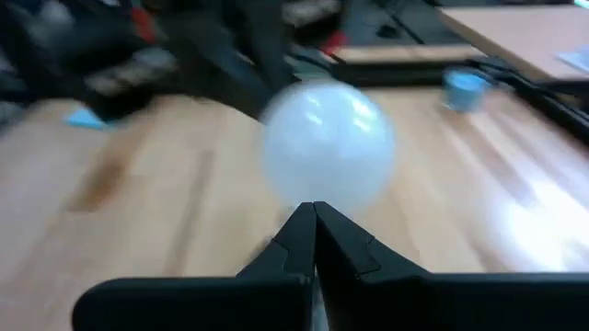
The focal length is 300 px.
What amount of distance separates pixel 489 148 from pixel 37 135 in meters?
0.560

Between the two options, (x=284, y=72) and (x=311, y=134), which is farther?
(x=284, y=72)

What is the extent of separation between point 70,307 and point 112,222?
0.077 meters

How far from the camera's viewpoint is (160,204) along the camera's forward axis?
28.7 cm

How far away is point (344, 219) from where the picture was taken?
8.9 cm

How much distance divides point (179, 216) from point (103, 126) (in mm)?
211

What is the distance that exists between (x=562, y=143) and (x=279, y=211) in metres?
0.342

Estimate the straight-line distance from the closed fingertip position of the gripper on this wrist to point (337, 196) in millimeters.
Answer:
17

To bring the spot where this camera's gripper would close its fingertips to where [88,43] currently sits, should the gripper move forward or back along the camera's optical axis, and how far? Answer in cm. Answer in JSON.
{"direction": "forward", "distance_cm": 4.0}

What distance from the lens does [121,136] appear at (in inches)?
15.00

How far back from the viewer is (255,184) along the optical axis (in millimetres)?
306

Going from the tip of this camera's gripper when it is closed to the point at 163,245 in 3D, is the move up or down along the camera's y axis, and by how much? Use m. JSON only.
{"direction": "down", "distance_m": 0.050}

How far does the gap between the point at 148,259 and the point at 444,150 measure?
0.322 m

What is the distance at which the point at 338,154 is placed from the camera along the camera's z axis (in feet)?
0.380

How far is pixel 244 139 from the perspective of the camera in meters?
0.369

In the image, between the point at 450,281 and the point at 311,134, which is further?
the point at 311,134

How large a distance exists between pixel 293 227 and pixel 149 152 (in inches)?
12.64

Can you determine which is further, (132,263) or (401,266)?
(132,263)

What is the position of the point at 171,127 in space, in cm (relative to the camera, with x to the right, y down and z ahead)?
(-16.0, -4.7, 39.4)

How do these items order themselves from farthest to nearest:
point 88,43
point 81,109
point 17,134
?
point 81,109, point 17,134, point 88,43

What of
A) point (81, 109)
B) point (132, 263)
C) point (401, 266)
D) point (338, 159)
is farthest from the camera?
point (81, 109)

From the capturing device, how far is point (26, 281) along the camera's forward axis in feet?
0.746

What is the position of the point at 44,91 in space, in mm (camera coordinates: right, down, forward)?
(-376, -108, 449)

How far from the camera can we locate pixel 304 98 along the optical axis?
0.399ft

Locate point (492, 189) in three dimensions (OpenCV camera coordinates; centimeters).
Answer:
(19.6, 2.6, 29.1)

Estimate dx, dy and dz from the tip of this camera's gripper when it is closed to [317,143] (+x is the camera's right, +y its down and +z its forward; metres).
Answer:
(-0.001, -0.026, 0.008)

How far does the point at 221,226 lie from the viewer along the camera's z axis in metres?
0.265
